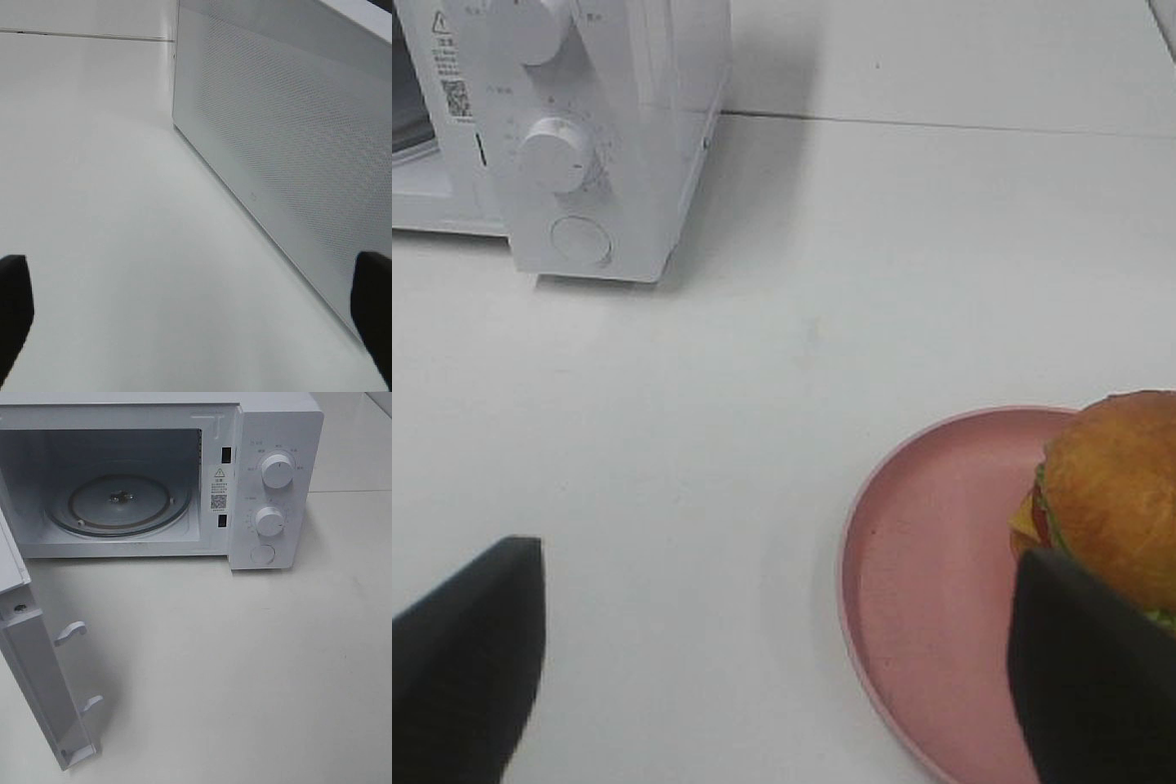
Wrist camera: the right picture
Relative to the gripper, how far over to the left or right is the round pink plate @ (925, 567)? right: 0.066 m
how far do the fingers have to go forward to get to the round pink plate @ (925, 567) 0.224 m
